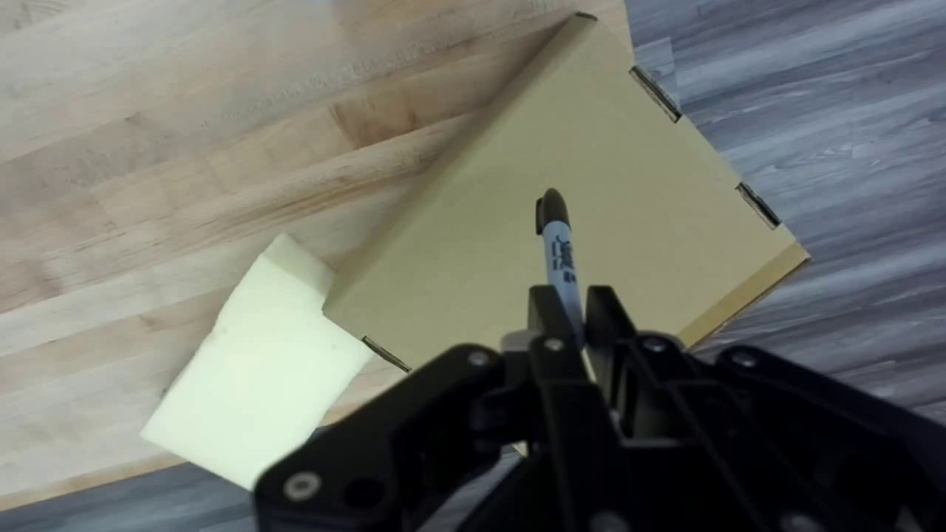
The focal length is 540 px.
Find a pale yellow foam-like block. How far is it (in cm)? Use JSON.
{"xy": [250, 369], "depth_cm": 49.9}
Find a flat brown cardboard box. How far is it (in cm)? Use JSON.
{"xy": [474, 244], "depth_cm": 41.1}
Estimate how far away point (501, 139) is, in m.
0.38
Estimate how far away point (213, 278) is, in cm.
52.0
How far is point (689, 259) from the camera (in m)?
0.42
